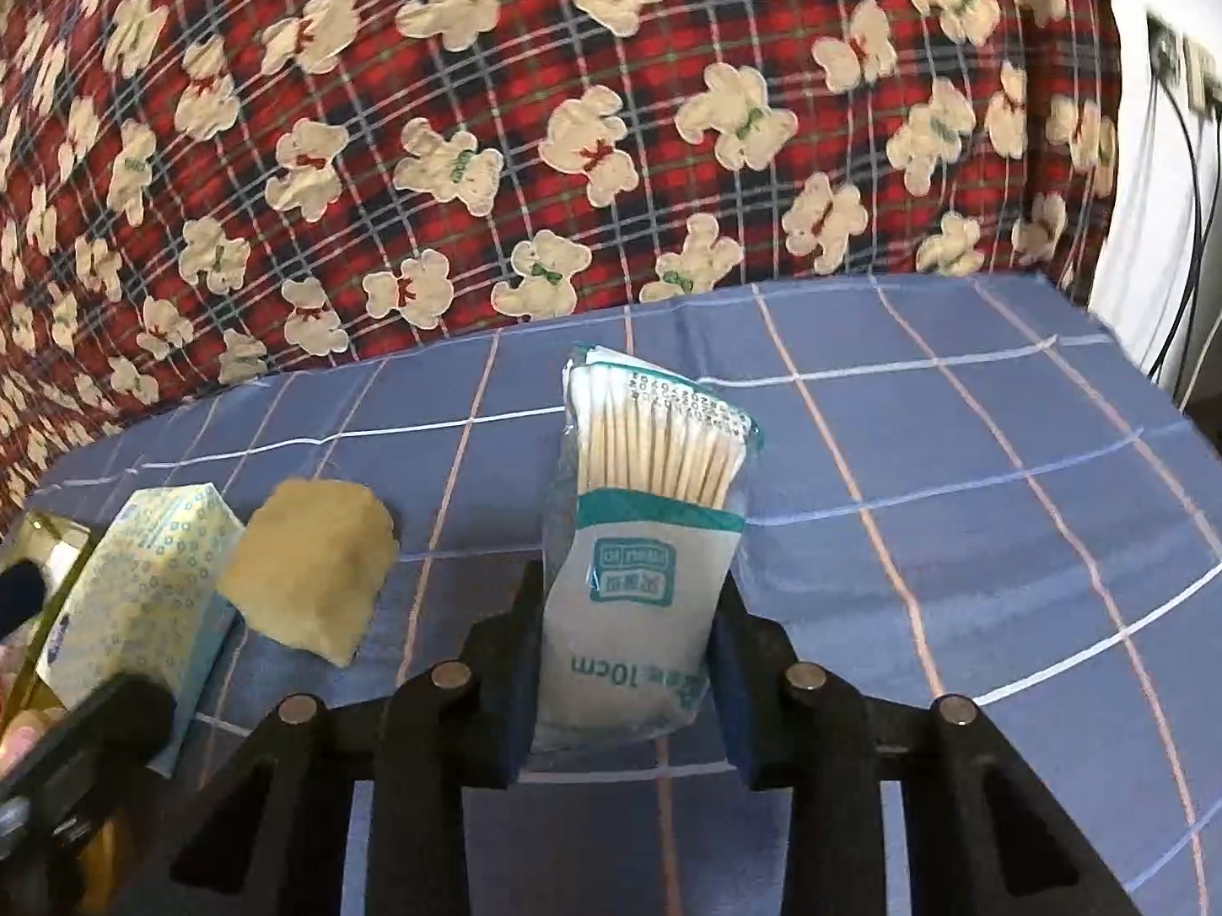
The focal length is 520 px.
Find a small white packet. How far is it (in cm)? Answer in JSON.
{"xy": [648, 507], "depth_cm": 10.9}
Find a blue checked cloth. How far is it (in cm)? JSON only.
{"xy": [980, 507], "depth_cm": 17.6}
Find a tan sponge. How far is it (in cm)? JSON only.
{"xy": [314, 556], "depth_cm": 15.6}
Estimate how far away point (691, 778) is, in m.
0.125
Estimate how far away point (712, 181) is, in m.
0.302
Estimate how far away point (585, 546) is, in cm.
10.5
